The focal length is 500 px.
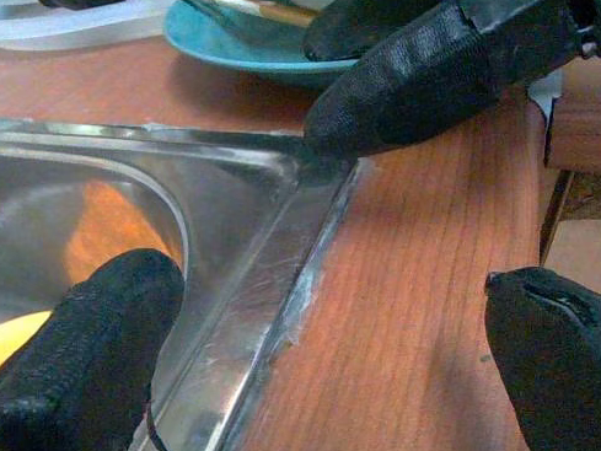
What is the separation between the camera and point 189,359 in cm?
14.0

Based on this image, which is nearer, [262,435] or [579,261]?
[262,435]

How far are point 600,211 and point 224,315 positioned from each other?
22.5 cm

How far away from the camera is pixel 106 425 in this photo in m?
0.068

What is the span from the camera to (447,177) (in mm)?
194

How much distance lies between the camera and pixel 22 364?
61 millimetres

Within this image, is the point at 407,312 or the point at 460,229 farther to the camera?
the point at 460,229

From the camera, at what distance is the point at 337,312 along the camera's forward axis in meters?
0.152

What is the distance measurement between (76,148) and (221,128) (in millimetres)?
77

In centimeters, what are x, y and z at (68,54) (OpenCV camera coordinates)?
(-18.7, -13.7, 39.2)

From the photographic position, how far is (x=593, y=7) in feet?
0.380

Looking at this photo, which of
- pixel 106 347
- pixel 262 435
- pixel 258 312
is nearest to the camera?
pixel 106 347

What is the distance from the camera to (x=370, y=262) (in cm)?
16.6

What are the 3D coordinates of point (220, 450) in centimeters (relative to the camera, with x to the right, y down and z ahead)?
(-2.0, 5.6, 12.0)

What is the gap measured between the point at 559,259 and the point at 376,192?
0.177 metres

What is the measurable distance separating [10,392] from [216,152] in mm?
177

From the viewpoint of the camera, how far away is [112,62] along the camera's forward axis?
0.358 m

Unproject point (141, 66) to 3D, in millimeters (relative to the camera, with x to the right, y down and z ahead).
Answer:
(-110, -110, 341)

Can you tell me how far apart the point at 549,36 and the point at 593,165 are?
0.148 meters

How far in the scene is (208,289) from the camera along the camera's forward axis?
0.528ft

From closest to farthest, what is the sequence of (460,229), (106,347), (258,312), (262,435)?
1. (106,347)
2. (262,435)
3. (258,312)
4. (460,229)

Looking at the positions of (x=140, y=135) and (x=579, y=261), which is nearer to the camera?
(x=140, y=135)

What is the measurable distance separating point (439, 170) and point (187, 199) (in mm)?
103
